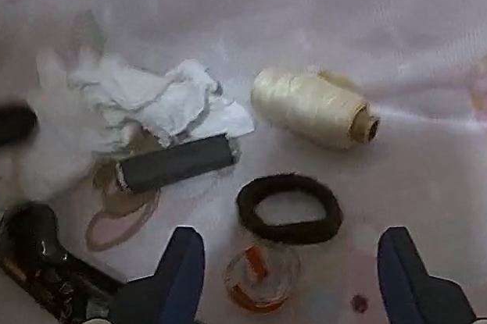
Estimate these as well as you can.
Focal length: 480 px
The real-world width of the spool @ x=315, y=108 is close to 2.7 cm.
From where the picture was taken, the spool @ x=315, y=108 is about 18.7 cm away.
